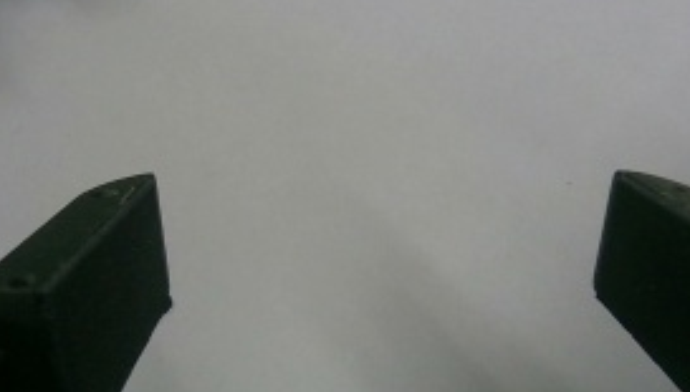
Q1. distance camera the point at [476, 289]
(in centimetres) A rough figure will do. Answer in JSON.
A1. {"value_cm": 16}

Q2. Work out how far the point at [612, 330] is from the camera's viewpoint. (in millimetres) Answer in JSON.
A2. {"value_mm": 149}

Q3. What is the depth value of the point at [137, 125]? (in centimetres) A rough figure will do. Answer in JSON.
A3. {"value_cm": 24}

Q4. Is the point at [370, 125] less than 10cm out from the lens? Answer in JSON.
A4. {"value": false}

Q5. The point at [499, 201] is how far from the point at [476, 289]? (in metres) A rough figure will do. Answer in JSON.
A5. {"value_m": 0.03}

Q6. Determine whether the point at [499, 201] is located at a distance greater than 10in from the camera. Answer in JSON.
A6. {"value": false}

